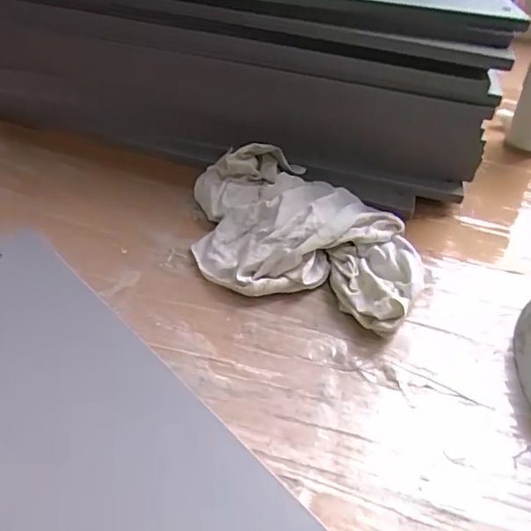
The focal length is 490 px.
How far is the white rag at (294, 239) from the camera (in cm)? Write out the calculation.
Edges: (194, 185), (410, 310)
True size ≈ 23.5 cm
Apparent size = √((410 - 194)² + (310 - 185)²) = 250 px
Depth = focal length · true size / apparent size = 490 · 23.5 / 250 = 46.1 cm
